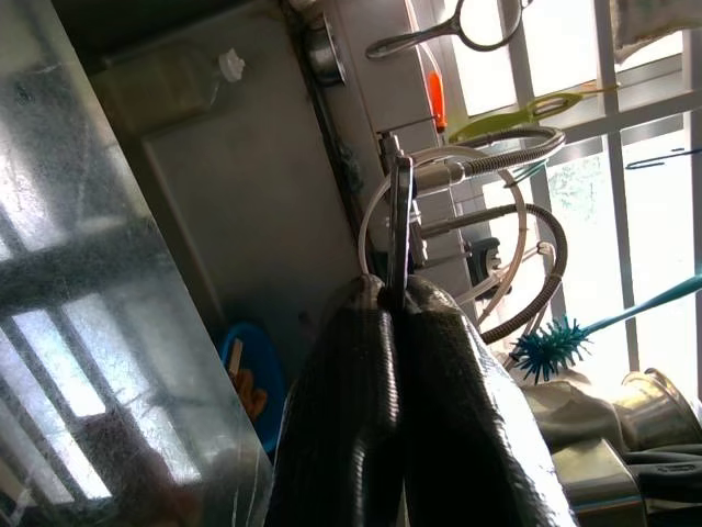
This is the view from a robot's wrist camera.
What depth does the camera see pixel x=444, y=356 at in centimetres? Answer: around 6.5 cm
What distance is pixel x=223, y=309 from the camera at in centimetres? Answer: around 62.0 cm
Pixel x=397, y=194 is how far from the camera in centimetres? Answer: around 8.4 cm
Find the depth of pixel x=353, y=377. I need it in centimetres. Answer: around 6.1 cm
